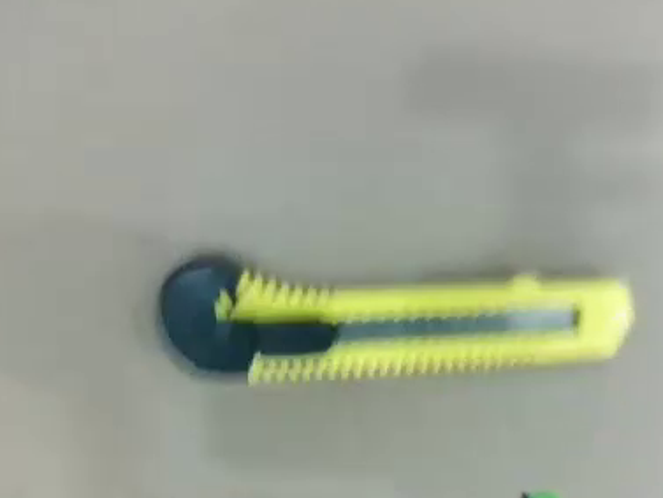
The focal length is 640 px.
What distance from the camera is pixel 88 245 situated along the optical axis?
196 millimetres

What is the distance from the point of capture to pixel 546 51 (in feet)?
0.599

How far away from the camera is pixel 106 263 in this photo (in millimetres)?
197

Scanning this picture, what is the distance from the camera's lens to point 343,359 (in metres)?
0.192

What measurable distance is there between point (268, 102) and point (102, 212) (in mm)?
62

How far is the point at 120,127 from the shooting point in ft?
0.625

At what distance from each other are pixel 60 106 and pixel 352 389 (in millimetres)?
131

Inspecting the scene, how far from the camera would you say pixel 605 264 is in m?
0.191

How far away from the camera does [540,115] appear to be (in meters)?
0.186

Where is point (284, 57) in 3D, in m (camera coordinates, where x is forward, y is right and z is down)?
(0.186, -0.014, -0.058)

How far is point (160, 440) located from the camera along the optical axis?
0.205 metres

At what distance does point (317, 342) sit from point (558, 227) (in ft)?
0.270

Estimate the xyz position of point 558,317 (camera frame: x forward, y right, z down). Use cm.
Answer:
(19.3, 7.2, 2.1)

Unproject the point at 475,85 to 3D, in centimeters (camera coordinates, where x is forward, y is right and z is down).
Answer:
(18.5, 4.3, -5.0)

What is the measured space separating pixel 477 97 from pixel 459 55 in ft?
0.045

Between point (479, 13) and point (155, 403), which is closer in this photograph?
point (479, 13)

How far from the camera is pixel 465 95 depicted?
18.6 centimetres

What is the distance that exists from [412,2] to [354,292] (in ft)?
0.294

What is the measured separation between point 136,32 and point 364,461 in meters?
0.157
